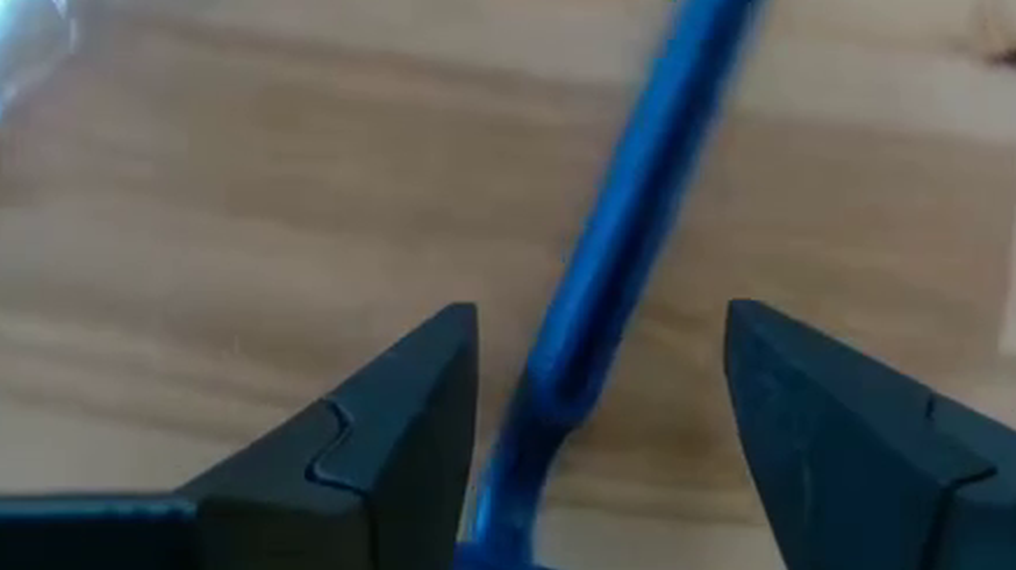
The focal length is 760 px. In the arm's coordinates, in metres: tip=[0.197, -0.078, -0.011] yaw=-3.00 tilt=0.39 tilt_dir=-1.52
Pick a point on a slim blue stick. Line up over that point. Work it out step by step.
Slim blue stick: pixel (656, 129)
Where the gripper would land: (612, 321)
Offset right in the image ≈ 0.007 m
Offset up in the image ≈ 0.029 m
Image right, in the arm's axes = (cos(yaw), sin(yaw)) = (cos(-3.00), sin(-3.00)) = (-0.990, -0.141)
Image up, in the arm's axes = (-sin(yaw), cos(yaw)) = (0.141, -0.990)
Move = offset right × image right + offset up × image up = 0.007 × (-0.990, -0.141) + 0.029 × (0.141, -0.990) = (-0.003, -0.030) m
New position = tip + move = (0.197, -0.078) + (-0.003, -0.030) = (0.194, -0.108) m
Length of the move = √((-0.003)² + (-0.030)²) = 0.030 m
Lined up before the move (within 0.02 m)? 0.030 ≥ 0.02, so no
